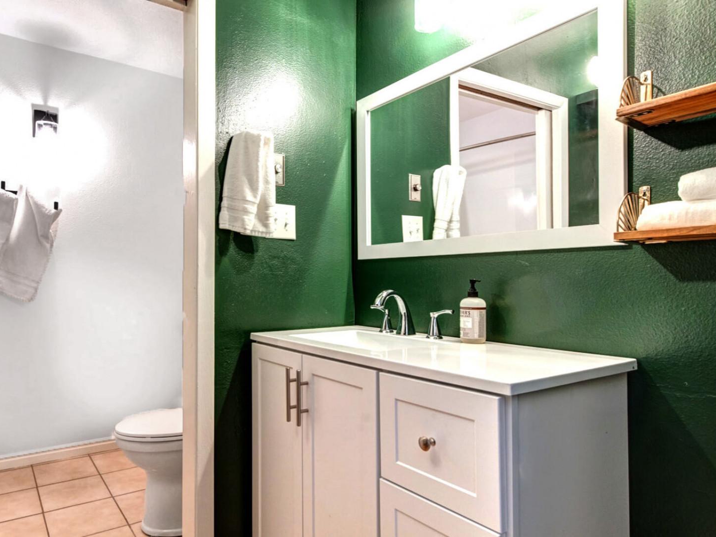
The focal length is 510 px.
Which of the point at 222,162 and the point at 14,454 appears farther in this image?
the point at 14,454

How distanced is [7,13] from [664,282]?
314 centimetres

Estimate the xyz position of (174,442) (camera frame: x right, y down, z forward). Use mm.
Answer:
(-751, 713, 2097)

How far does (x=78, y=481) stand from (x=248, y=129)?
2.09m

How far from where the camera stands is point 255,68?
1848 millimetres

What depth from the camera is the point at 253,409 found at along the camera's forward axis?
175 centimetres

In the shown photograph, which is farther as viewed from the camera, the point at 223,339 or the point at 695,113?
the point at 223,339

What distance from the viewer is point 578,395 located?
1055mm

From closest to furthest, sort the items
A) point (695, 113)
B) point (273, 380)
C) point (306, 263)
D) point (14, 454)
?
point (695, 113) < point (273, 380) < point (306, 263) < point (14, 454)

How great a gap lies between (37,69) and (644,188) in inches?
124

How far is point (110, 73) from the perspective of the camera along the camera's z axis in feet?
10.3

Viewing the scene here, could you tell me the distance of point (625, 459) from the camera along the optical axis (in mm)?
1178

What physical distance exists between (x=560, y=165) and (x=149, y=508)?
206 centimetres

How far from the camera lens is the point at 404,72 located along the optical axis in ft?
6.19

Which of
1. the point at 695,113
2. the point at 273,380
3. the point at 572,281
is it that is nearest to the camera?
the point at 695,113

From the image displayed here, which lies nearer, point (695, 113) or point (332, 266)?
point (695, 113)

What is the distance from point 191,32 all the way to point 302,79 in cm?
42

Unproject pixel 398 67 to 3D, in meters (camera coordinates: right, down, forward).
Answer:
(0.15, -0.75, 1.91)

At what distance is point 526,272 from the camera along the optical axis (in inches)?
56.6

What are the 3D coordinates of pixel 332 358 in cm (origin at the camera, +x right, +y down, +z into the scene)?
(-7, 24, 138)

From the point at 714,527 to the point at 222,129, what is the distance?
1.72m

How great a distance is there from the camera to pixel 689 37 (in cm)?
111

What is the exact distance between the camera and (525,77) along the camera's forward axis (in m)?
1.45
